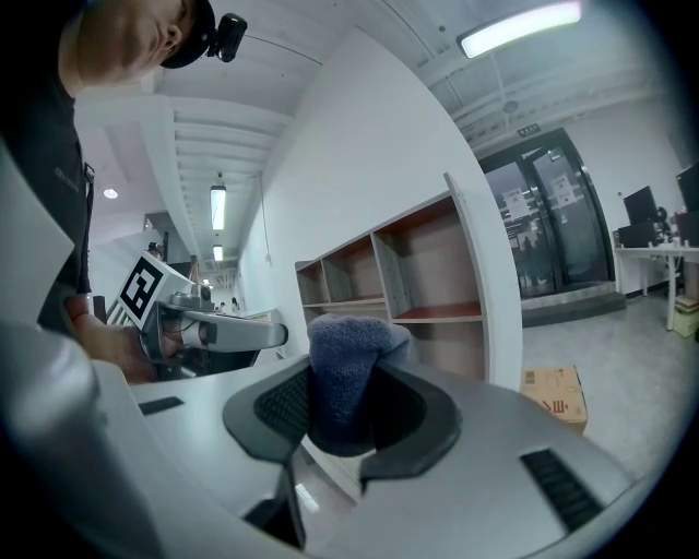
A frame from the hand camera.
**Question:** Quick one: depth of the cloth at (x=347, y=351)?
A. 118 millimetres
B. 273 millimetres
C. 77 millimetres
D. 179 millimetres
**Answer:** C

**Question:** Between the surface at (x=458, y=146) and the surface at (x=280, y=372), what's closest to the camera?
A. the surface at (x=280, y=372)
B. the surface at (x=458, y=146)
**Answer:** A

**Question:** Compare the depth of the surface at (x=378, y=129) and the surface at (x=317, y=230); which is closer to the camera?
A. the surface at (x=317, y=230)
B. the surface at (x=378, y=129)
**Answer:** B

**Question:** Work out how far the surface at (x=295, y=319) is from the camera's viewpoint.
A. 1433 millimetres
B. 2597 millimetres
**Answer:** A

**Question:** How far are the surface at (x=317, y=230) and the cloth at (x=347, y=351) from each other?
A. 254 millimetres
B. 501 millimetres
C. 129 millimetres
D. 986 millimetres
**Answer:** D

